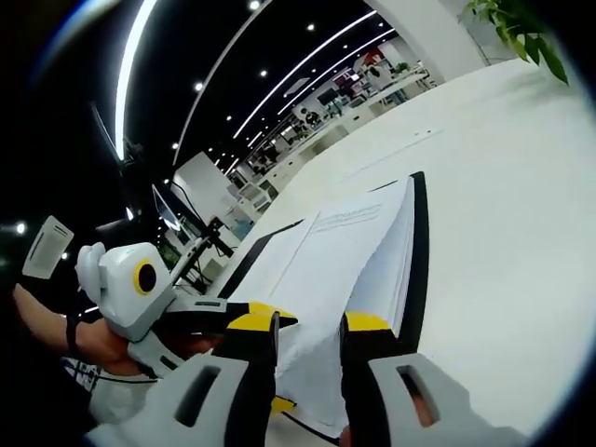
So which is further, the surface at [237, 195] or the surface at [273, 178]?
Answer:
surface at [237, 195]
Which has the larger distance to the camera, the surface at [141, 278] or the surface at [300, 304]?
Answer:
surface at [300, 304]
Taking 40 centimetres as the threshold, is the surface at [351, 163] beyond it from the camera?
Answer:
Yes.
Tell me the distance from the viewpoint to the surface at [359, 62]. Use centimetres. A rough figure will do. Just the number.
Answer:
490
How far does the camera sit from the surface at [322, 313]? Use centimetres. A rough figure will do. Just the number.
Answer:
18
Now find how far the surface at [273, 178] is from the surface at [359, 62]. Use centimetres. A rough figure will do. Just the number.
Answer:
592
